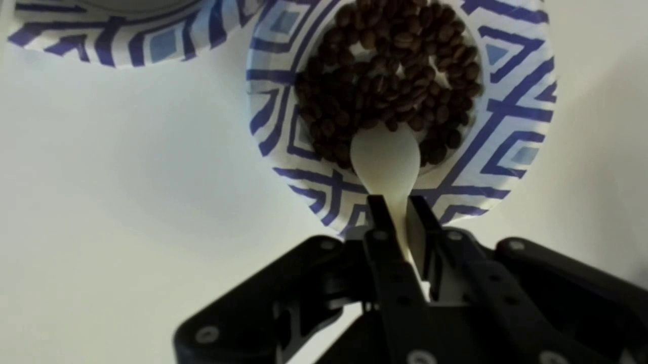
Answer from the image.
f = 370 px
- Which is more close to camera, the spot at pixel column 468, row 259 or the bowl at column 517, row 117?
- The nearer one is the spot at pixel column 468, row 259.
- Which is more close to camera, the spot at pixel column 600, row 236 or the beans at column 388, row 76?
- The nearer one is the beans at column 388, row 76.
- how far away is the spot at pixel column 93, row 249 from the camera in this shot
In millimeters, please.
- Estimated at 199 mm.
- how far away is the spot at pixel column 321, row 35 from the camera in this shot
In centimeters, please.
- Depth: 18 cm.
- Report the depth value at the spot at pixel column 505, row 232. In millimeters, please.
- Approximately 247 mm.
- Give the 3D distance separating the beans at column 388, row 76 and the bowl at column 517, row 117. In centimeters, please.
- Somewhere around 7 cm.
